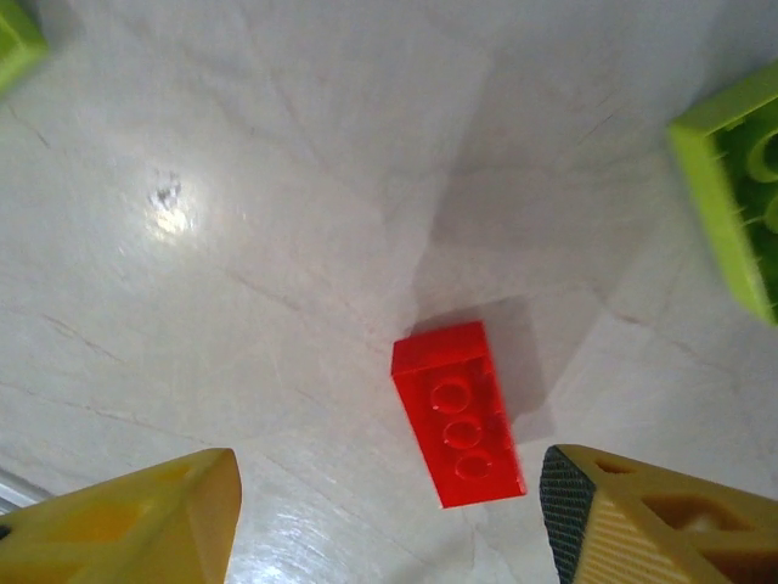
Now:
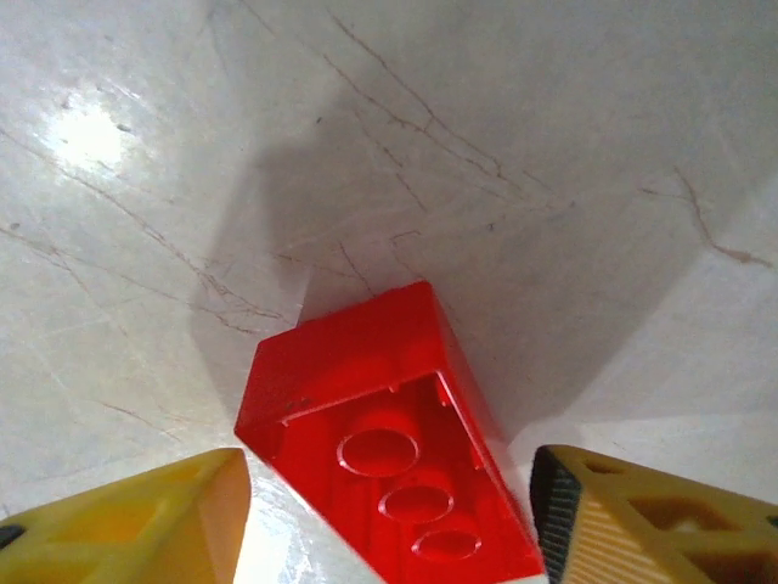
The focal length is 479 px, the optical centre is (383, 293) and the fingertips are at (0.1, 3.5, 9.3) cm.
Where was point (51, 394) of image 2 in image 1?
[273, 384]
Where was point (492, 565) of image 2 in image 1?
[495, 486]
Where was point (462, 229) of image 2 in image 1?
[488, 302]
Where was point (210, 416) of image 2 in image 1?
[352, 400]
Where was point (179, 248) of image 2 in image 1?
[353, 310]
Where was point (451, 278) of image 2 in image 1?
[486, 323]
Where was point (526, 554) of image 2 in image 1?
[514, 479]
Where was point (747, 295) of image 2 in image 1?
[639, 341]
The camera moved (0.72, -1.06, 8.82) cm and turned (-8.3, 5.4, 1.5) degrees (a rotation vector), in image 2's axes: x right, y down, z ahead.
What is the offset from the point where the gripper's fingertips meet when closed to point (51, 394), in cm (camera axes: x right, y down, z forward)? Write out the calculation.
Same point in image 1: (273, 384)
Lens distortion: small
With the camera's turn undone = (273, 384) rotated by (8.3, -5.4, -1.5) degrees = (228, 318)
Parallax in x = 228 − 51 = 177 px
Pixels from centre = 228 − 383 = -155 px
Depth = (focal length × move right − pixels from centre × move ahead) / parallax = (479 × 0.72 − (-155) × 8.82) / 177 = (344.88 − (-1367.1)) / 177 = 1711.98 / 177 = 9.7 cm
Right of the camera = (x − centre x) × depth / focal length = (51 − 383) × 9.7 / 479 = -6.7 cm
Down from the camera = (y − centre y) × depth / focal length = (394 − 293) × 9.7 / 479 = 2.0 cm
From the fingertips = (right, down, depth) − fingertips = (-6.7, 2.0, 9.7) − (0.1, 3.5, 9.3) = (-6.8, -1.5, 0.4) cm
If I closed now, would that point be between the fingertips? no
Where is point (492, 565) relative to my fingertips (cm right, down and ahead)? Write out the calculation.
Same point in image 1: (495, 486)
Lens distortion: small
With the camera's turn undone = (495, 486) rotated by (8.3, -5.4, -1.5) degrees = (448, 405)
Parallax in y = 405 − 565 = -160 px
Pixels from centre = 405 − 293 = 112 px
Depth = (focal length × move down − pixels from centre × move ahead) / parallax = (479 × (-1.06) − 112 × 8.82) / (-160) = (-507.74 − 987.84) / (-160) = -1495.58 / (-160) = 9.3 cm
Right of the camera = (x − centre x) × depth / focal length = (492 − 383) × 9.3 / 479 = 2.1 cm
Down from the camera = (y − centre y) × depth / focal length = (565 − 293) × 9.3 / 479 = 5.3 cm
From the fingertips = (right, down, depth) − fingertips = (2.1, 5.3, 9.3) − (0.1, 3.5, 9.3) = (2.0, 1.8, 0.0) cm
If I closed now, would that point be between the fingertips? maybe
